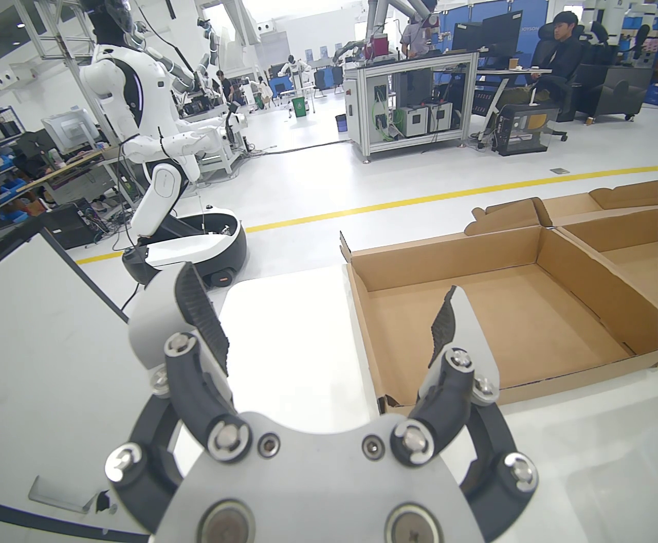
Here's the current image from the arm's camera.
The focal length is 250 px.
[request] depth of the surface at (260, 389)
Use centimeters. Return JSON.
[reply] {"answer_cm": 32.6}
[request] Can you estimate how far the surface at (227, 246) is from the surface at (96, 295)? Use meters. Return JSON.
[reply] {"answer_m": 1.030}
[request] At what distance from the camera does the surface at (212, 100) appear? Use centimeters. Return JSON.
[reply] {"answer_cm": 320.1}
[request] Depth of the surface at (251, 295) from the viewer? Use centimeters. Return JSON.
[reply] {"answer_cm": 46.5}
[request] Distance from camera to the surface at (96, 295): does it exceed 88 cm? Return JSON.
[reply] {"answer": false}
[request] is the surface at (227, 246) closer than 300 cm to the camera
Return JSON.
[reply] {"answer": true}
